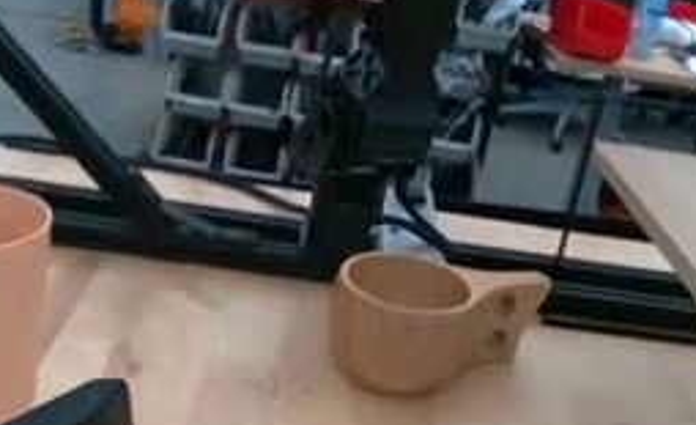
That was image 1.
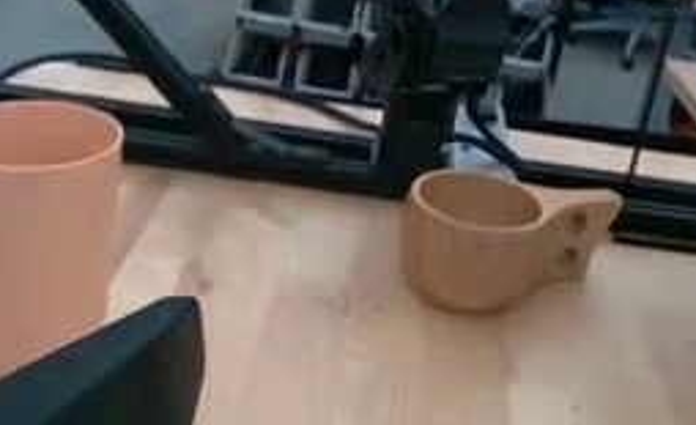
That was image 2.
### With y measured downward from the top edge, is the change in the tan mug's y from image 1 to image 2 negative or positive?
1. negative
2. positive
1.

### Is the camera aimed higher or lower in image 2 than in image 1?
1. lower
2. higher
1.

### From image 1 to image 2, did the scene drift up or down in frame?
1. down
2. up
2.

